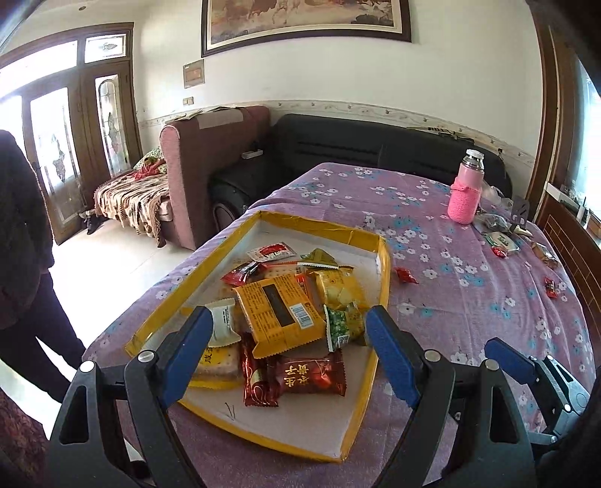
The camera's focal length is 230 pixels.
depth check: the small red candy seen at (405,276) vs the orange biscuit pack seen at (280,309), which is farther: The small red candy
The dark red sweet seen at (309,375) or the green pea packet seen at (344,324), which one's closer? The dark red sweet
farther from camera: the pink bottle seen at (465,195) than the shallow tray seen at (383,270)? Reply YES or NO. YES
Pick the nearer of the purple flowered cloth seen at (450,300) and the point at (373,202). The purple flowered cloth seen at (450,300)
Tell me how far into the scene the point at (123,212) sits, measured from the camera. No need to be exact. ~167cm
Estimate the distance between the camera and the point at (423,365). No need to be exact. ~6cm
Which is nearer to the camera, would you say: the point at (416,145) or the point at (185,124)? The point at (185,124)
